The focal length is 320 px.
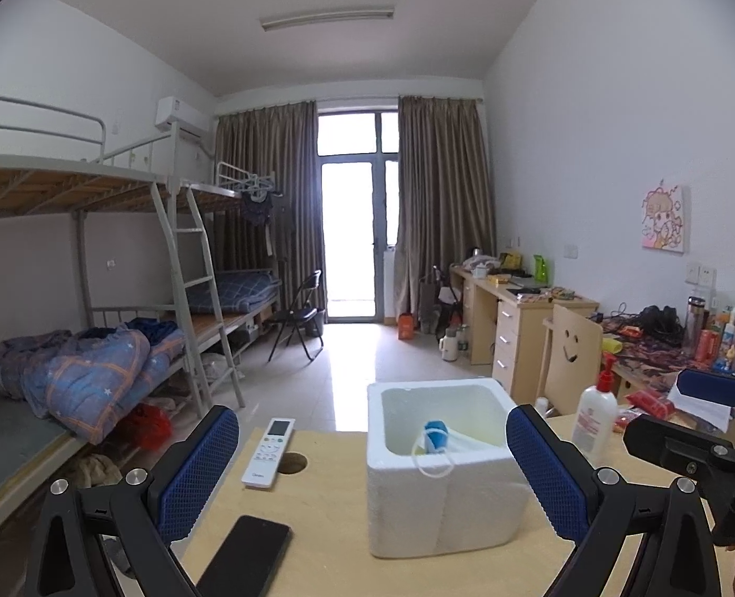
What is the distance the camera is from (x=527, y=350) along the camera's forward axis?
5.333 feet

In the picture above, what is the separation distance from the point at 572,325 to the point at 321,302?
3.067m

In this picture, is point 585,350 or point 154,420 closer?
point 585,350

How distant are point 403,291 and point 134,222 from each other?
113.32 inches

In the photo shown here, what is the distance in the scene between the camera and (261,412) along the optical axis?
1923mm

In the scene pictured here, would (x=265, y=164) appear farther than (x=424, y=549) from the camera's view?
Yes

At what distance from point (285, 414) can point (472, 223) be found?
2803 mm

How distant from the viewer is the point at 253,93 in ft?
10.876

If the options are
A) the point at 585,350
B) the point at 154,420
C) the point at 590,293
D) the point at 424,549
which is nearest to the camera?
the point at 424,549

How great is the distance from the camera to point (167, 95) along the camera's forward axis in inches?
93.43

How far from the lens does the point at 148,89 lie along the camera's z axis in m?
2.066

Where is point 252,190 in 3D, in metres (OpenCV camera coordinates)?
(-1.018, -0.965, 2.648)

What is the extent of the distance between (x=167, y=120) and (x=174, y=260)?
1996mm

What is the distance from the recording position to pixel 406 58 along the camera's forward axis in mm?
2817

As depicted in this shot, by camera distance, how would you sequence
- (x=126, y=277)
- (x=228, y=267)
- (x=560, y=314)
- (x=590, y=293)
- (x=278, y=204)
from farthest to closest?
(x=228, y=267) → (x=278, y=204) → (x=126, y=277) → (x=590, y=293) → (x=560, y=314)

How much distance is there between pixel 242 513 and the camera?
1.145 ft

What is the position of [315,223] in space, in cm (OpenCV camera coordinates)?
(-58.8, -86.1, 360.8)

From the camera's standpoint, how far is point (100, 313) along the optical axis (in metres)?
1.788

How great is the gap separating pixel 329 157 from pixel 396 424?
3.715 meters

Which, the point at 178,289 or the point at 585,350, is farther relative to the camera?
the point at 178,289

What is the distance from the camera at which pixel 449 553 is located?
0.939ft

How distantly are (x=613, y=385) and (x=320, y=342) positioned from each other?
2735 millimetres

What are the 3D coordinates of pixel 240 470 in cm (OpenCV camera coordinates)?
(-20.7, 27.5, 44.1)
